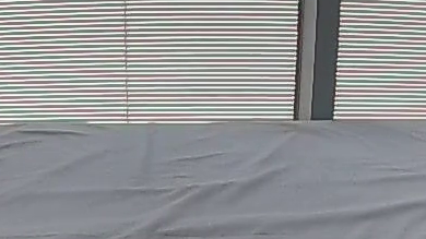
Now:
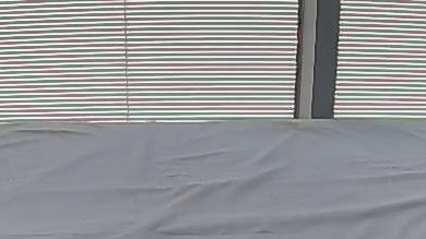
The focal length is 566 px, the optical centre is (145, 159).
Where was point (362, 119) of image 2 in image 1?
[361, 121]
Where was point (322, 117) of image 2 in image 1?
[322, 118]
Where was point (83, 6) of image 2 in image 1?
[84, 6]
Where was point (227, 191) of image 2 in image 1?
[227, 192]
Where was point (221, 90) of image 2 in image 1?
[221, 91]
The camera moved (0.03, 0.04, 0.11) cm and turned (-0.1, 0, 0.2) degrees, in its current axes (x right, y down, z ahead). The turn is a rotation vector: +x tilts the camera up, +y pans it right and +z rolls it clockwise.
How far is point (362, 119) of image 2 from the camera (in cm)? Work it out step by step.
Same point in image 1: (361, 121)
Lens distortion: too large to triangulate
Depth by eye ≈ 145.2 cm
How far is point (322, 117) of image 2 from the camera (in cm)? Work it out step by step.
Same point in image 1: (322, 118)
Lens distortion: too large to triangulate
Depth by eye ≈ 147.6 cm
